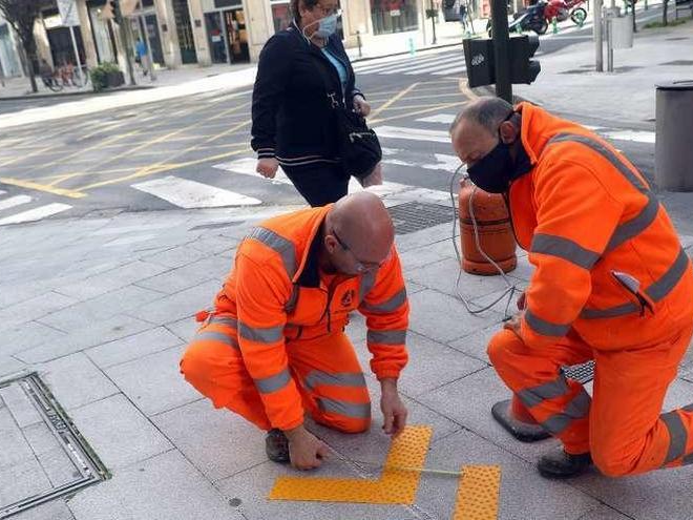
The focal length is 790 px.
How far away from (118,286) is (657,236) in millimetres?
4274

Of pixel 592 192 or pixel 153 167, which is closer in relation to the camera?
pixel 592 192

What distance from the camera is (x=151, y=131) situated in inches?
653

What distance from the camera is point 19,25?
35638 millimetres

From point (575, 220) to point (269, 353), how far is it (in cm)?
118

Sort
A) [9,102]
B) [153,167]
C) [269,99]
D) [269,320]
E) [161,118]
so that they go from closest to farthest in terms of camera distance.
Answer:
[269,320], [269,99], [153,167], [161,118], [9,102]

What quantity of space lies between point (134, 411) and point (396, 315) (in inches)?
56.5

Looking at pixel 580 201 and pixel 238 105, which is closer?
pixel 580 201

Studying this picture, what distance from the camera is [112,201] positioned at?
1019 cm

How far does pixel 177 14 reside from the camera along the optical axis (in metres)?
39.3

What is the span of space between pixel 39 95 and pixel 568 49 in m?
23.1

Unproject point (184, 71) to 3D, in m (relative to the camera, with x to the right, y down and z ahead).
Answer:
(-7.63, -8.84, 36.84)

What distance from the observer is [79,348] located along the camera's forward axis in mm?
4641

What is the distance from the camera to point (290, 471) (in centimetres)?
316

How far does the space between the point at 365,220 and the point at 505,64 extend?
3.65 m

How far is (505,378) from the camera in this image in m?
2.92

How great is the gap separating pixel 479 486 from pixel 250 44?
36256mm

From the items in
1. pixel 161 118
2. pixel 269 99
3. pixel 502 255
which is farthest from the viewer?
pixel 161 118

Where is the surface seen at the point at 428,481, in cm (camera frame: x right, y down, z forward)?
(31, 84, 300)

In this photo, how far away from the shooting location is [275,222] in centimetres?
296

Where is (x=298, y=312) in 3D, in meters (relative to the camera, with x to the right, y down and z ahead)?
(-0.18, 0.20, 2.98)

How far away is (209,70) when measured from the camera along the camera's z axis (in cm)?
3568

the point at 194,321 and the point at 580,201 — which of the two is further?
the point at 194,321
